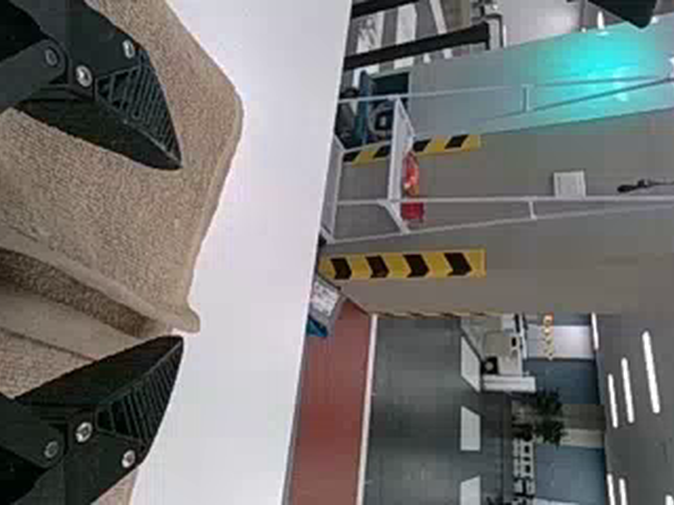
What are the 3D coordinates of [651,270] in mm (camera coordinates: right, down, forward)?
(1285, 73, 1816)

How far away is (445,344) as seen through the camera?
17.561 ft

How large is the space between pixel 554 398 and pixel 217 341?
47.572ft

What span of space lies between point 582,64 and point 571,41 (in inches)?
6.48

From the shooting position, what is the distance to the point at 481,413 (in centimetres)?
777.8

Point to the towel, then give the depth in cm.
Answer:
[108,179], 22.7 cm

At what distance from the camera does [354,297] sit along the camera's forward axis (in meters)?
2.603

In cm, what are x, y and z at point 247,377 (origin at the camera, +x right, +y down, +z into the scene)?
(-6.6, 9.2, 33.8)

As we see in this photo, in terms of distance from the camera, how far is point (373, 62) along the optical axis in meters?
2.021

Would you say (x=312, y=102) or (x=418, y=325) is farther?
(x=418, y=325)

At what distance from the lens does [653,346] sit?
273.61 inches

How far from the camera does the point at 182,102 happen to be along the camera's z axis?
27.1cm

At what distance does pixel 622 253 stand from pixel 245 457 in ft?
6.105

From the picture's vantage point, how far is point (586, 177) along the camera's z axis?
75.75 inches

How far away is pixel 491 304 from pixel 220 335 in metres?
2.321

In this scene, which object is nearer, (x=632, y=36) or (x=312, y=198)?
(x=312, y=198)

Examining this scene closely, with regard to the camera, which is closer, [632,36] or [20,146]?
[20,146]

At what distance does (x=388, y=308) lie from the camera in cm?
270.8
